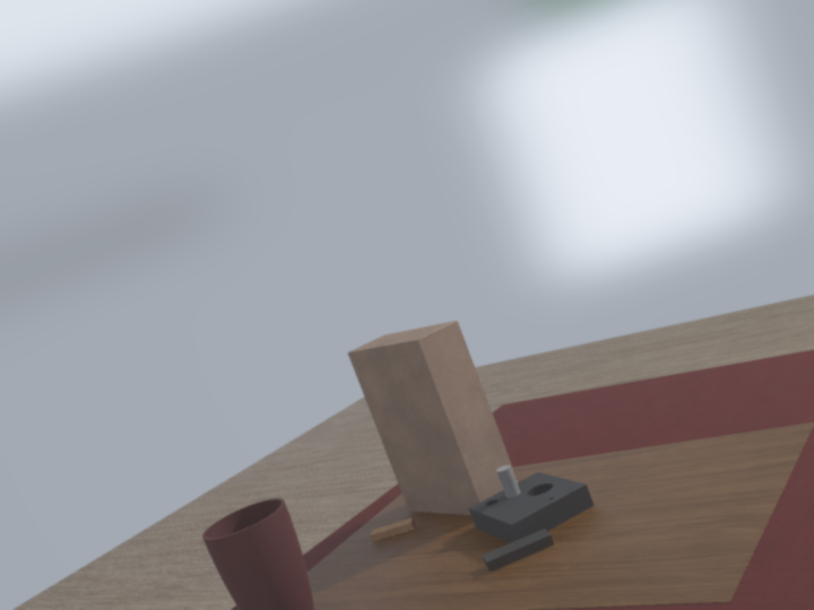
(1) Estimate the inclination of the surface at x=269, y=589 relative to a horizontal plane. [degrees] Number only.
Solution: 83
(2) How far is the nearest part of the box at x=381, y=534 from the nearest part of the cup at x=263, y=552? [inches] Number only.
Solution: 5.4
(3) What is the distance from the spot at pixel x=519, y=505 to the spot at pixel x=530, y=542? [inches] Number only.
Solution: 2.8
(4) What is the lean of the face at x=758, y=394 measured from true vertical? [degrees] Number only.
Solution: 90
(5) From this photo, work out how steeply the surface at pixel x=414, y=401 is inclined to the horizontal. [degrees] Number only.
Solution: 90
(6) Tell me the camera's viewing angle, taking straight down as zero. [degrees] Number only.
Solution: 84
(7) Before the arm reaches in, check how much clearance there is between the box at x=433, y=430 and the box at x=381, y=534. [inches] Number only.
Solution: 1.1
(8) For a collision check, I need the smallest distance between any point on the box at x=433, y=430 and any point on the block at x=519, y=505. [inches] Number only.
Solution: 0.7
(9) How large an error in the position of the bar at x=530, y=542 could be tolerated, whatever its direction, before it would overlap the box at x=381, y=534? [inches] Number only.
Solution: 7.2
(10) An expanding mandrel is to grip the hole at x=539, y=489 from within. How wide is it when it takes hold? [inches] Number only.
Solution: 1.1
